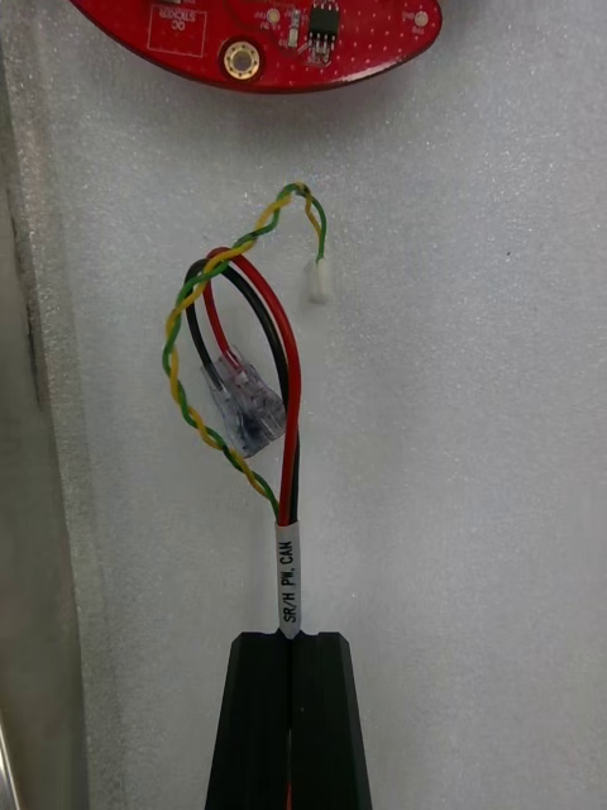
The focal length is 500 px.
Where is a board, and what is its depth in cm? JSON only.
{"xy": [252, 38], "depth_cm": 8.2}
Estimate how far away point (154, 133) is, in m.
0.099
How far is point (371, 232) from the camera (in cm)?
10.4
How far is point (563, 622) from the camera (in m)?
0.131
